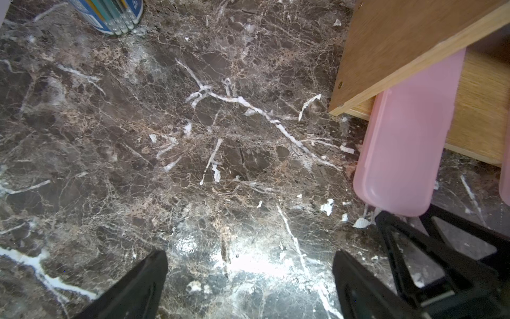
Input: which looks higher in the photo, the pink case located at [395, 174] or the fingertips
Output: the pink case located at [395, 174]
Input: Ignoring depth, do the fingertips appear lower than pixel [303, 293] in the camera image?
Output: no
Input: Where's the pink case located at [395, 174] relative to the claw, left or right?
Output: right
